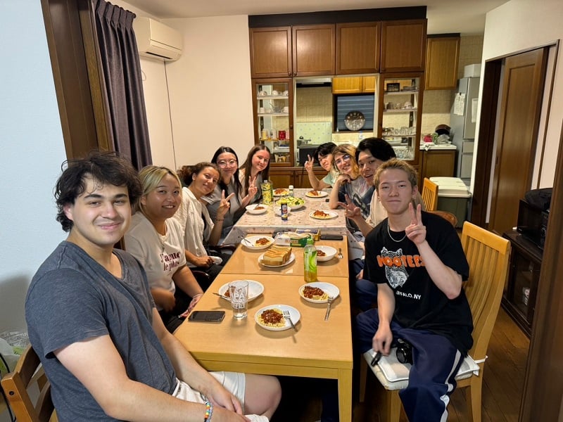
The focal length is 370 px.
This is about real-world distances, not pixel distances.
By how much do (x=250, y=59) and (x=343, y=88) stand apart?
4.37 feet

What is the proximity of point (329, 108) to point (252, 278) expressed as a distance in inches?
152

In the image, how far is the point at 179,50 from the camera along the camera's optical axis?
4.27 m

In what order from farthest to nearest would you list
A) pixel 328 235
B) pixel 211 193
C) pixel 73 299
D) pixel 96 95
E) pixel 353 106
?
pixel 353 106 → pixel 211 193 → pixel 328 235 → pixel 96 95 → pixel 73 299

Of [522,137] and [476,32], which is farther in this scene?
[476,32]

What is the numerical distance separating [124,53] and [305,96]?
251cm

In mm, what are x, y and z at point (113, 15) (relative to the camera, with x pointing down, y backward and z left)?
(-1675, -3197, 1440)

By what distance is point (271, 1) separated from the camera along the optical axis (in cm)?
366

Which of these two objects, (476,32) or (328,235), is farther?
(476,32)

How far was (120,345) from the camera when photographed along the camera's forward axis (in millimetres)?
1062

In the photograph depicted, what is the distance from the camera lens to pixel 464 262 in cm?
150

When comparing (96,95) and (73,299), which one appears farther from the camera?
(96,95)

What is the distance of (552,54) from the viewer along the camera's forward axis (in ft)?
9.78

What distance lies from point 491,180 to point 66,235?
4.36m

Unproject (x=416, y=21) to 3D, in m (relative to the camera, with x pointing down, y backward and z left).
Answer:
(-2.04, -4.01, -1.45)

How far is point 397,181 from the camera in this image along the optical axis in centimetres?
163

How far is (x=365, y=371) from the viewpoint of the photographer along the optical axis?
1.84m

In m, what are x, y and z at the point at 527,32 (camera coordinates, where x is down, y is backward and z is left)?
(-1.58, -3.31, -2.18)

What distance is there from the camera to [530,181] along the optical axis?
329 cm

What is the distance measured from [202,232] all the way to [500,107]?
141 inches

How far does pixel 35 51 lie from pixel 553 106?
11.4 feet

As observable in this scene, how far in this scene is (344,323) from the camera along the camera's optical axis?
1.41m

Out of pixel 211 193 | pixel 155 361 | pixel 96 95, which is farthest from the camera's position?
pixel 211 193
